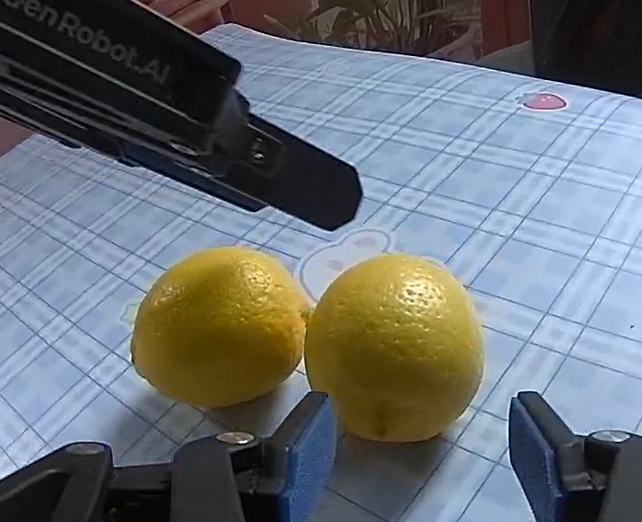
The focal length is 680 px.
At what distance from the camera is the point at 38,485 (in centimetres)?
8.0

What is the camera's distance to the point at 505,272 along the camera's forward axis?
26.9 centimetres

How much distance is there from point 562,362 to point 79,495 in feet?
0.611

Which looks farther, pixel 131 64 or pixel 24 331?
pixel 24 331

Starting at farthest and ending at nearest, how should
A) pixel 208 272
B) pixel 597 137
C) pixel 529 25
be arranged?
pixel 529 25 > pixel 597 137 > pixel 208 272

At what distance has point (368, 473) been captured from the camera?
0.213 m

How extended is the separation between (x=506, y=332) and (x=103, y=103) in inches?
6.85

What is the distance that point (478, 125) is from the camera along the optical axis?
1.194 feet

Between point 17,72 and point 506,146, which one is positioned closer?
point 17,72

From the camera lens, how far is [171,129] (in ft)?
0.409

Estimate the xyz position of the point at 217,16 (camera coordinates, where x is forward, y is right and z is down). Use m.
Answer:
(0.921, -0.151, -0.338)

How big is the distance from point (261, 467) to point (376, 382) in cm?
9.2

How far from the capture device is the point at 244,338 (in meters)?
0.218

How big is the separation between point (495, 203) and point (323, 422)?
8.05 inches

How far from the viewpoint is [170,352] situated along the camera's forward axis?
0.723ft

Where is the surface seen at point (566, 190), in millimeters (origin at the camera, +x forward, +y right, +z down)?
(301, 111, -32)

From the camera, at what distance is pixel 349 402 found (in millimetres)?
195

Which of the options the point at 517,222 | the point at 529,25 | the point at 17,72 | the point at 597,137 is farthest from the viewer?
the point at 529,25

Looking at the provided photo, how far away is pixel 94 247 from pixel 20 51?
0.884ft

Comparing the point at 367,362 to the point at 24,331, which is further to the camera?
the point at 24,331

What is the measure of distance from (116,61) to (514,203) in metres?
0.224

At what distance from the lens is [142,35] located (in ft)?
0.374

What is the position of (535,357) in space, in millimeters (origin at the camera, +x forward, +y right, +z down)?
(232, 74, 34)
